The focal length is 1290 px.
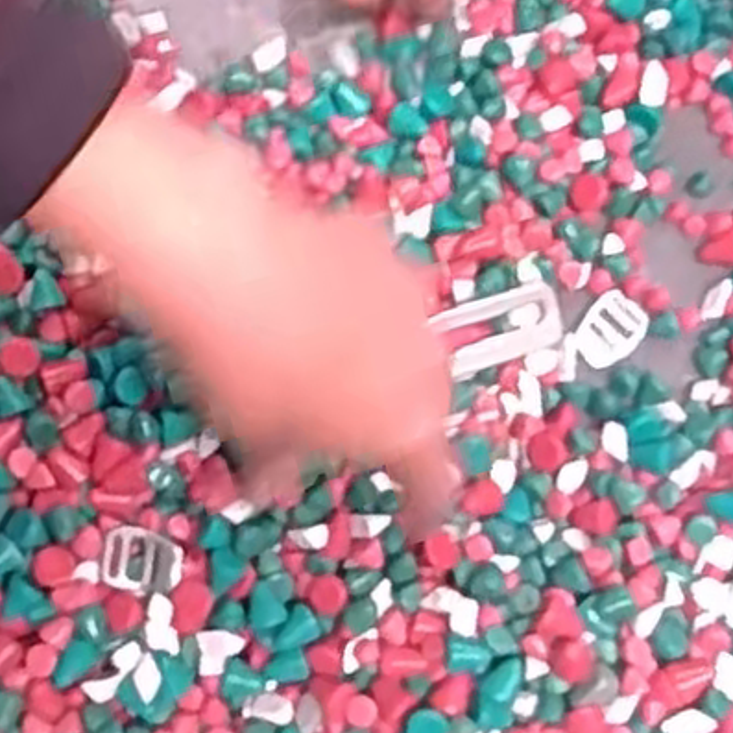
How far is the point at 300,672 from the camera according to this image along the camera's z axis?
1.527ft

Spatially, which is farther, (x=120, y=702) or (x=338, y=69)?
(x=338, y=69)

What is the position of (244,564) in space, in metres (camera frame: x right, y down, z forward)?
(-0.044, 0.071, 0.461)

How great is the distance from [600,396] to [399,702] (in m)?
0.14

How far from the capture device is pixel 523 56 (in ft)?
1.69

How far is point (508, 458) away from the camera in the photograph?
489 millimetres

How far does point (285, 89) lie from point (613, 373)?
17.0 centimetres

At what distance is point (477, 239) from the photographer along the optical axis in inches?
19.25

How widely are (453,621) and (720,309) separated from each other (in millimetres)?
161

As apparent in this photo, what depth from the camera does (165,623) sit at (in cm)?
45.9

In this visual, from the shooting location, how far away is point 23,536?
44.4 cm

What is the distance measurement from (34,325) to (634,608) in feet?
0.78

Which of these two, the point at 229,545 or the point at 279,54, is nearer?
the point at 229,545

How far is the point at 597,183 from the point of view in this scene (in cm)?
50.4

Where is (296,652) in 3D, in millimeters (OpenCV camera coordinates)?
(-26, 102, 463)

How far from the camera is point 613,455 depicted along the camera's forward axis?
484mm

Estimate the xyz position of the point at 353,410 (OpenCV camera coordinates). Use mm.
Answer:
(-4, 11, 332)

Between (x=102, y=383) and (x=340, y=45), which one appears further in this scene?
(x=340, y=45)

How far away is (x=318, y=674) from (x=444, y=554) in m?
0.06

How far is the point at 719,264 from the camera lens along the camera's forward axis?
509 millimetres

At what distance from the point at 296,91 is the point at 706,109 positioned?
16.3cm
